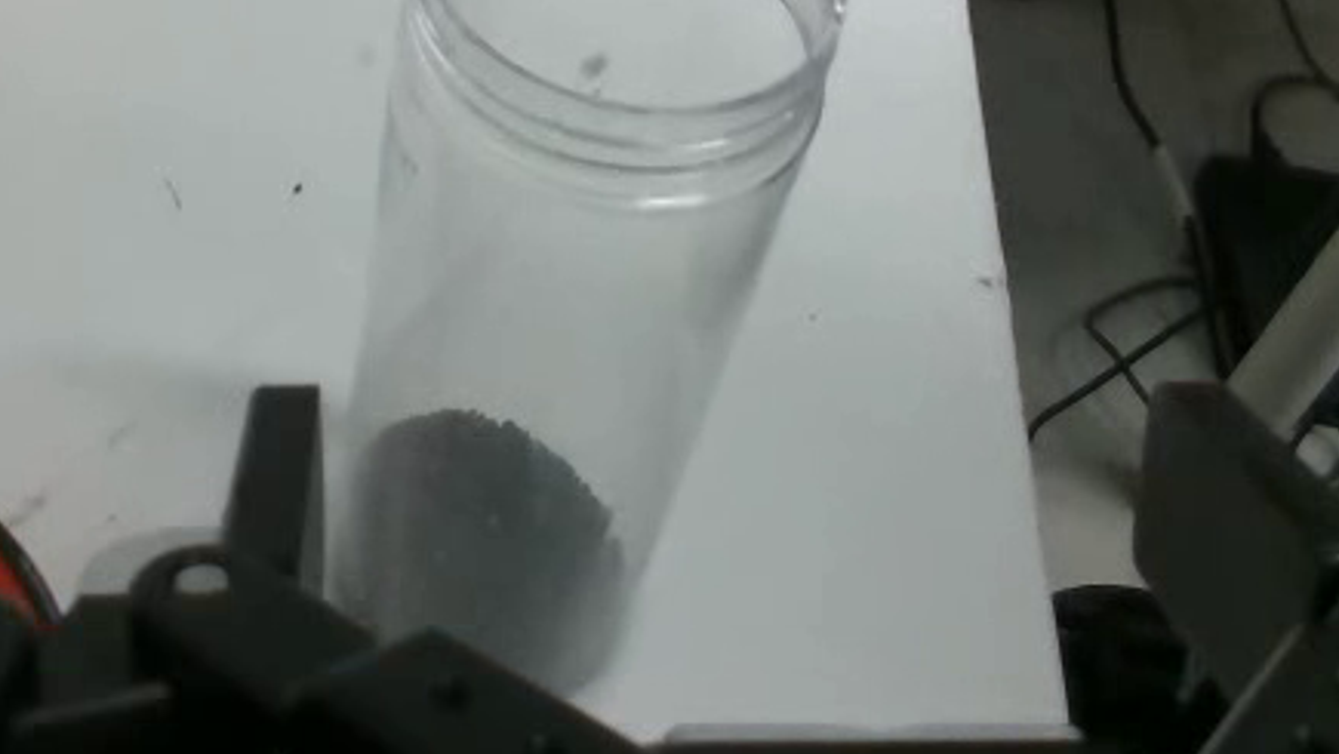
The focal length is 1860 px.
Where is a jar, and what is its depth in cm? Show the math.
Location: (598, 266)
Edges: (376, 203), (749, 296)
Span in pixels = √((749 - 376)² + (296 - 203)²) = 384 px
Real span ≈ 6.0 cm
Depth = focal length × real span / span in pixels = 1860 × 6.0 / 384 = 29.1 cm
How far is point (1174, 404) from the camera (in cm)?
18.1
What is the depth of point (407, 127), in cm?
26.9
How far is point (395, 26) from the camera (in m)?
0.503
